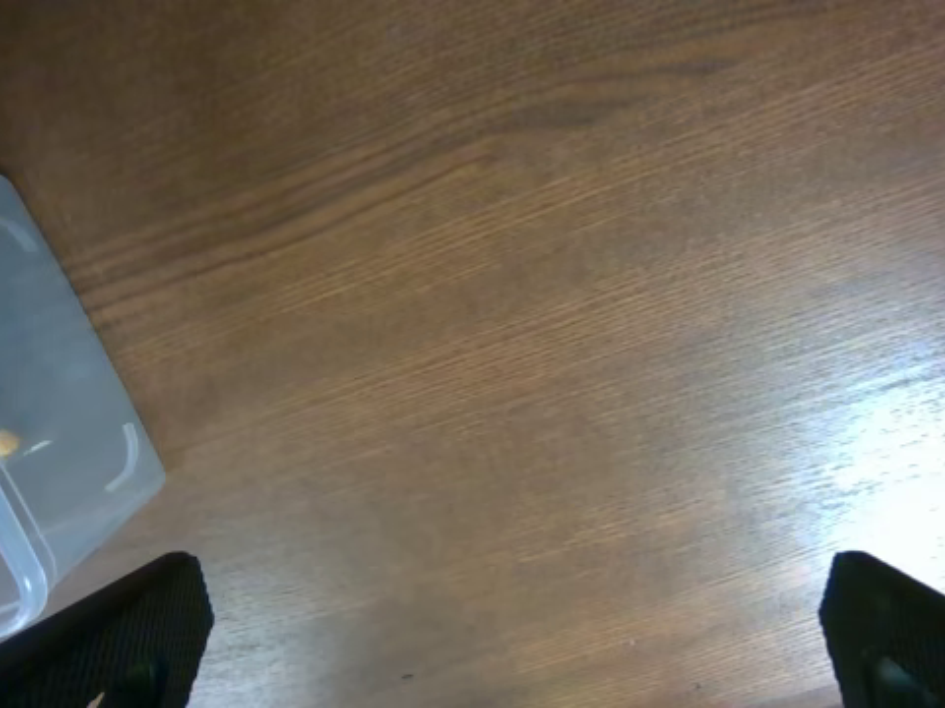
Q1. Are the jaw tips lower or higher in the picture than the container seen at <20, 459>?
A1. Lower.

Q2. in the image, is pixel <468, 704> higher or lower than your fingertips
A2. Lower.

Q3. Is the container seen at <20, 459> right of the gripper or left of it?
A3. Left.

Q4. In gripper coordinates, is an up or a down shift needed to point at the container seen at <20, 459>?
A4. Down.

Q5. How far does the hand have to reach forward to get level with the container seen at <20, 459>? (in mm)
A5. 124 mm.

